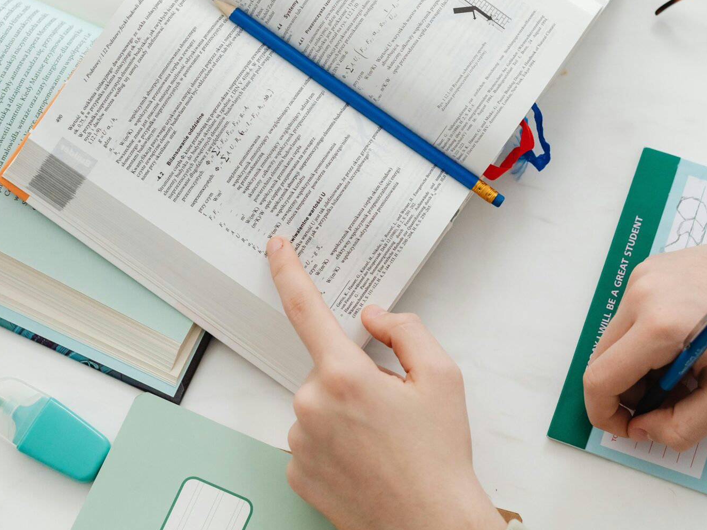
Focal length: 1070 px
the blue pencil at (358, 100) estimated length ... 174 mm
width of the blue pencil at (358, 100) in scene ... 7 mm
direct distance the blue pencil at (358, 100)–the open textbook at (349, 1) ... 49 mm
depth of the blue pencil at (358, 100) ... 531 mm
